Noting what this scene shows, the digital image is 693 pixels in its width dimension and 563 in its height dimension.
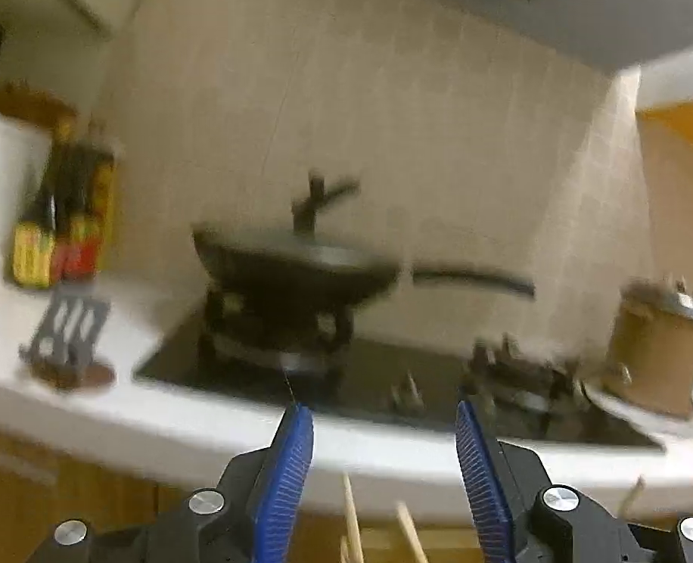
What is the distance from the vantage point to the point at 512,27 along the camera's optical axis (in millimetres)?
925

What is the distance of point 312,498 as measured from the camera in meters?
0.386

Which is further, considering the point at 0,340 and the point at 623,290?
the point at 623,290

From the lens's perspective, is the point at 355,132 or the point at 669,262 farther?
the point at 669,262

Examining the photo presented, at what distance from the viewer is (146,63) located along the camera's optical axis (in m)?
0.860

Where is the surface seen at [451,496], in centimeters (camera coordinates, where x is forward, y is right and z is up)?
(40.0, 9.7, -20.4)

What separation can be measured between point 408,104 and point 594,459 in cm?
76.9

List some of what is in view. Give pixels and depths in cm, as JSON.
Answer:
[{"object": "rice cooker", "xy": [663, 358], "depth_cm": 73.0}, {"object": "white counter", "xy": [206, 441], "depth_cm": 37.2}, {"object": "lidded wok", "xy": [304, 259], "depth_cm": 54.7}, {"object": "stand", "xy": [73, 328], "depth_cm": 39.1}]

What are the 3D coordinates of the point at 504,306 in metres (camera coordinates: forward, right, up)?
(1.021, 0.359, -0.055)

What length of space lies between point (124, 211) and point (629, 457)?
1.007m

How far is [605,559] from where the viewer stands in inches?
2.25

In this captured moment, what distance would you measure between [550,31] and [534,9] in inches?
3.47

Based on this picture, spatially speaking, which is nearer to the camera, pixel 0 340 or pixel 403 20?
pixel 0 340

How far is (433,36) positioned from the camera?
3.011 ft

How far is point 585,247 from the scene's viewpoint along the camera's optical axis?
1.025 meters

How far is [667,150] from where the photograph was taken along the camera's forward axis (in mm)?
1015

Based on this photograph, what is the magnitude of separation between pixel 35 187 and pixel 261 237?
18.42 inches

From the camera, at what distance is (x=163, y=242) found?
3.012 feet
